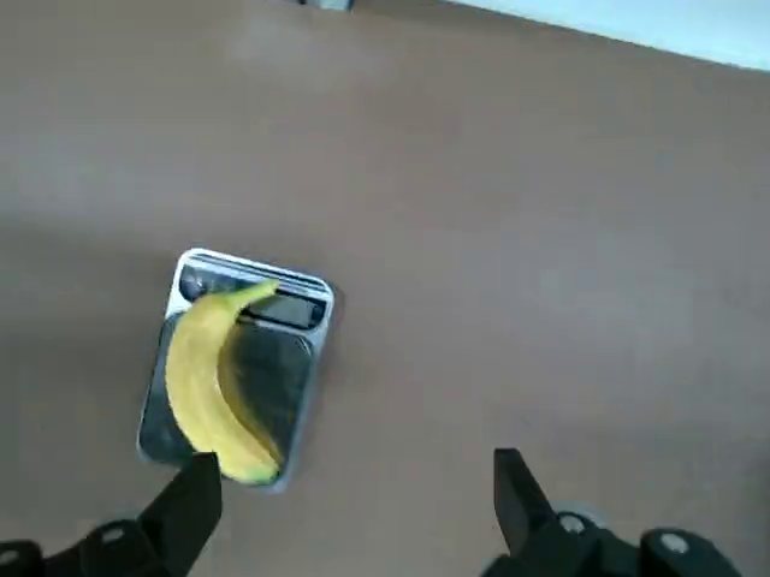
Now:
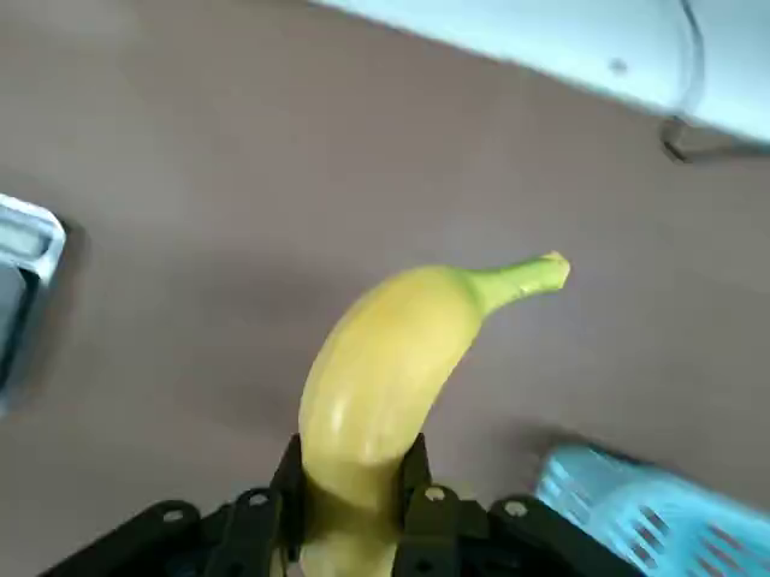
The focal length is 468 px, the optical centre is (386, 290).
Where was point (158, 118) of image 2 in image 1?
[428, 180]
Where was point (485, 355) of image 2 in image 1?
out of view
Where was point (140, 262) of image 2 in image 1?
[420, 336]
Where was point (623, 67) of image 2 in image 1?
out of view
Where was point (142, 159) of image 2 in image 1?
[415, 225]
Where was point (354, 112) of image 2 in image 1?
[636, 161]
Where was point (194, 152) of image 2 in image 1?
[470, 213]
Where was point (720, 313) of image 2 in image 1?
out of view
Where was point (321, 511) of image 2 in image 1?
moved
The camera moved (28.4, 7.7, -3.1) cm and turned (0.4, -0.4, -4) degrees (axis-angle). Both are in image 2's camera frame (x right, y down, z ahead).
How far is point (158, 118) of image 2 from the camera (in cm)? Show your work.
Match in image 1: (428, 180)
Lens distortion: small
Corrected for the turn = (428, 180) rotated by (-0.4, 0.4, 4) degrees = (439, 187)
Disparity in x = 439 - 158 = 281 px
Pixels from centre = 439 - 386 = 53 px
Depth = (focal length * move right - pixels from centre * move ahead) / disparity = (468 * 28.4 - 53 * (-3.1)) / 281 = (13291.2 - (-164.3)) / 281 = 13455.5 / 281 = 47.9 cm
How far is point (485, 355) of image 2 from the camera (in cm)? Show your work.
Match in image 1: out of view, so can't triangulate
Depth ≈ 47.8 cm
